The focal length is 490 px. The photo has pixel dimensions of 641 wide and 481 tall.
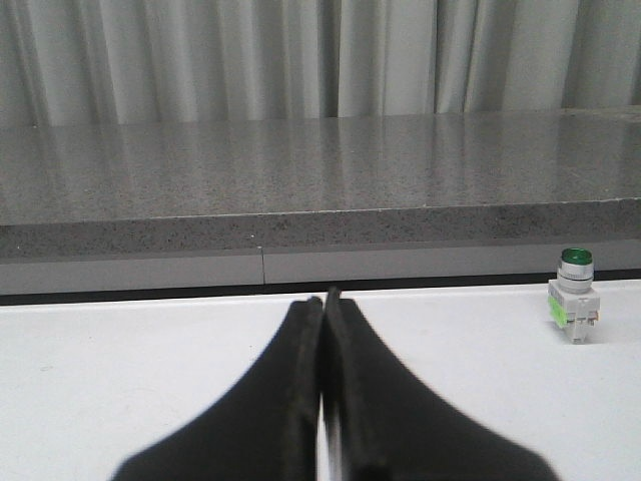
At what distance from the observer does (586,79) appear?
1.129 metres

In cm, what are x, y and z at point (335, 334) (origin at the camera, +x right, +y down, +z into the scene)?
(0.3, 2.4, 10.0)

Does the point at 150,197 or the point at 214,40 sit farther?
the point at 214,40

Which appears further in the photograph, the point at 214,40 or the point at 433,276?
the point at 214,40

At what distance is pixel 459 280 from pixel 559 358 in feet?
0.489

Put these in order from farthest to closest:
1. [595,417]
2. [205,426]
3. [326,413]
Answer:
[595,417], [326,413], [205,426]

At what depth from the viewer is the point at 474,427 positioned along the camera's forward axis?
6.6 cm

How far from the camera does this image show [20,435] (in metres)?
0.367

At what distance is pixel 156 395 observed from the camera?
15.84 inches

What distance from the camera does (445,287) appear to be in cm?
54.8

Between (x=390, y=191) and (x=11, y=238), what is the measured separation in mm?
412

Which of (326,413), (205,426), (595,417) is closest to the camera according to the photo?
(205,426)

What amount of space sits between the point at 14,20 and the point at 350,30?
70.8 centimetres

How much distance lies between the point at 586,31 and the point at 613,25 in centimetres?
5.3

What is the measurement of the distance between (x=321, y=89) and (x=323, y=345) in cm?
99.2

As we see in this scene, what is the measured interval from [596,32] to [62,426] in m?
1.216

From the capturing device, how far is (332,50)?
1.046 meters

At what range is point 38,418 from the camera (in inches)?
15.12

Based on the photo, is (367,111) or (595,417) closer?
(595,417)

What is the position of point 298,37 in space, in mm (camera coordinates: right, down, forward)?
(-47, -378, 1031)

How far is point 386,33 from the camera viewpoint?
1.028 m

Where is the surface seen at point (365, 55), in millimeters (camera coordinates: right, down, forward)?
(93, -346, 1050)

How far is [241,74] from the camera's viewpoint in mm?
1067
